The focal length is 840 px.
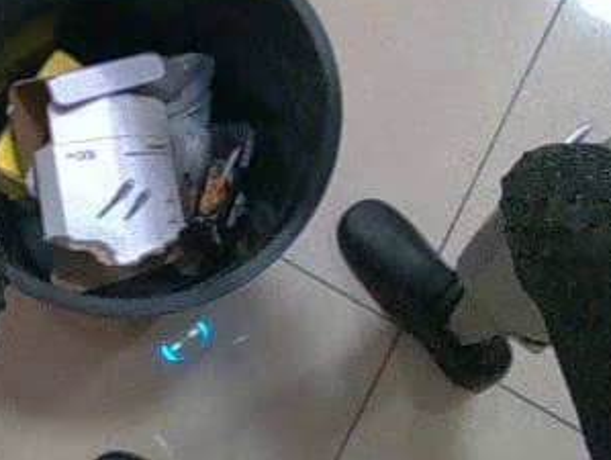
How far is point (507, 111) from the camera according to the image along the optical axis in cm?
77.0

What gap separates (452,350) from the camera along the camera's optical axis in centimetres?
69.4

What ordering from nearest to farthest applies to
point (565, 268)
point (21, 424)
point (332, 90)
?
point (565, 268), point (332, 90), point (21, 424)

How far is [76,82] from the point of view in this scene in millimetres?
536

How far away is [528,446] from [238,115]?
36.5 cm

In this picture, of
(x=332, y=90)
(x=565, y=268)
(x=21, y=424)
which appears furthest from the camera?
(x=21, y=424)

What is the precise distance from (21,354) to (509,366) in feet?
1.303

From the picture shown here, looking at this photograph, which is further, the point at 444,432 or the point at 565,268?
the point at 444,432

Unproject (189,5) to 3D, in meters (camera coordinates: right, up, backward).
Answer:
(-0.080, 0.155, -0.560)

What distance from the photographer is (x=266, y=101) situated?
563 millimetres

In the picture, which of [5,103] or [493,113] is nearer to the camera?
[5,103]

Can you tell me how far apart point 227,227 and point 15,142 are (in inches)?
6.42

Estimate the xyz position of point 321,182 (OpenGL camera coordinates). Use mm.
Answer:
(8, 27, -476)

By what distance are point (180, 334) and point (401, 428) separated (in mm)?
193

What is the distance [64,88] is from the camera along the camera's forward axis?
529 millimetres

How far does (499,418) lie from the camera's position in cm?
71.9

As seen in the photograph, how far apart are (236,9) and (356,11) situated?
0.807 feet

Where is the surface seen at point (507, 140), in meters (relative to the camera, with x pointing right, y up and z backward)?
(0.177, 0.081, -0.764)

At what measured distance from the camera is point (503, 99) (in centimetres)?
77.1

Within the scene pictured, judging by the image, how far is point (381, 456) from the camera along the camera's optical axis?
2.277ft

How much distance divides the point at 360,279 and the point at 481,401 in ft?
0.455

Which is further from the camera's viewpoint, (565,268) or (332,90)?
(332,90)

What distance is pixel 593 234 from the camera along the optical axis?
3.49 inches
